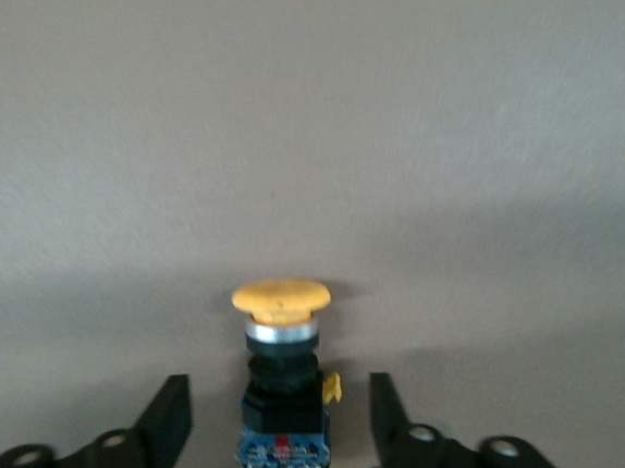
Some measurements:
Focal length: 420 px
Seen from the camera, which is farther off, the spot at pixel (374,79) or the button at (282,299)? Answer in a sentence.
Comparing the spot at pixel (374,79) with the button at (282,299), the object at greater depth is the spot at pixel (374,79).

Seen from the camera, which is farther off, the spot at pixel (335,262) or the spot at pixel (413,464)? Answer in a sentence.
Comparing the spot at pixel (335,262) with the spot at pixel (413,464), the object at greater depth is the spot at pixel (335,262).

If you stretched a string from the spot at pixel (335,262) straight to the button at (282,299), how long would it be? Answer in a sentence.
The button at (282,299) lies at a distance from the spot at pixel (335,262) of about 3.7 cm.

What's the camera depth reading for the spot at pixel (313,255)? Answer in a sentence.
The camera is separated from the spot at pixel (313,255) by 18.5 cm.

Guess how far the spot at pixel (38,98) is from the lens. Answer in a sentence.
Looking through the camera, the spot at pixel (38,98) is about 17.7 cm away.

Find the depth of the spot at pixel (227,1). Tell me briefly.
The depth of the spot at pixel (227,1) is 17.7 cm.

